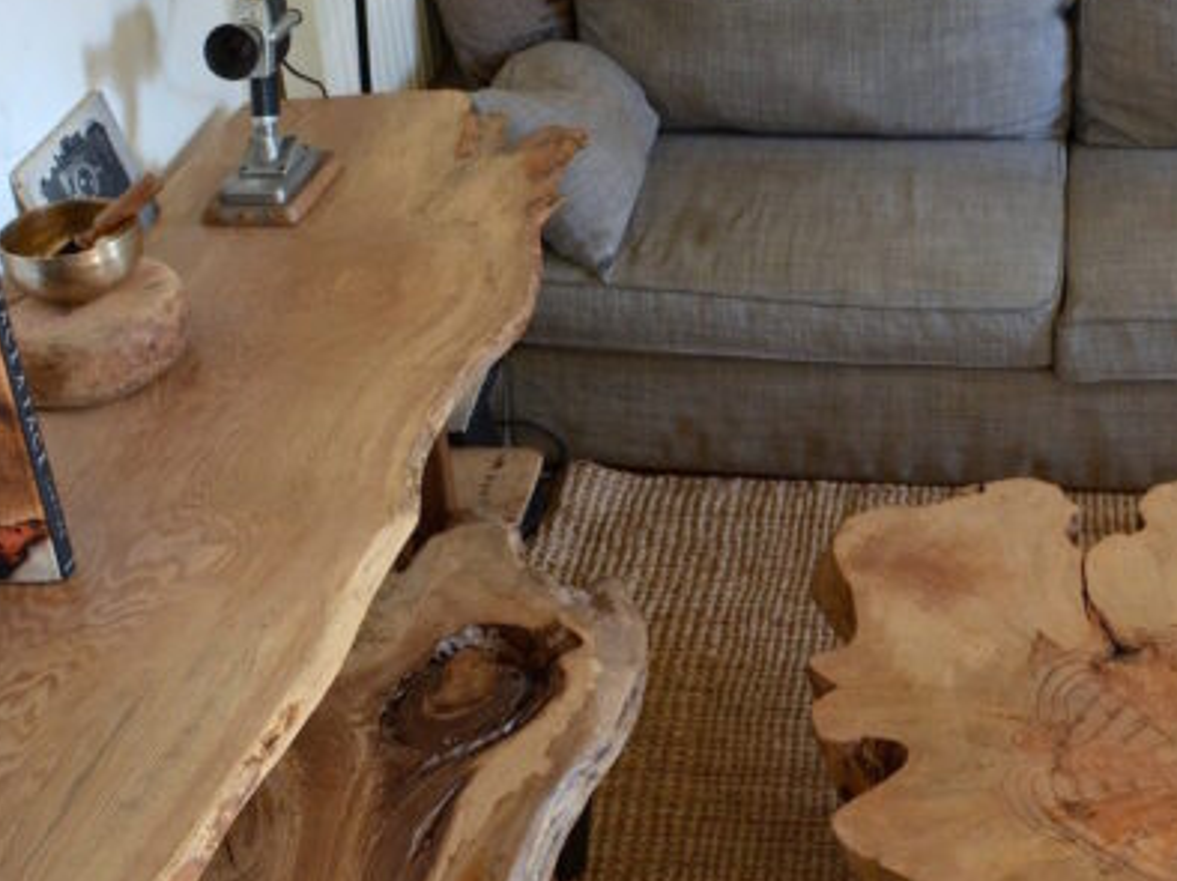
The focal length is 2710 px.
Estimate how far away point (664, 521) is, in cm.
360.3
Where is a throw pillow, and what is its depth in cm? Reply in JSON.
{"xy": [601, 159], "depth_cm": 348.1}
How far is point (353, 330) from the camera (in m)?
2.589
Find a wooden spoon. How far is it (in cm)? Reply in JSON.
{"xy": [115, 213], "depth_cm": 253.8}
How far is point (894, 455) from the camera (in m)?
3.609
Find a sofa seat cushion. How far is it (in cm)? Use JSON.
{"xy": [828, 255], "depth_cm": 347.3}
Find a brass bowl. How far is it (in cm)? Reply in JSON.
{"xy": [67, 267], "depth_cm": 249.1}
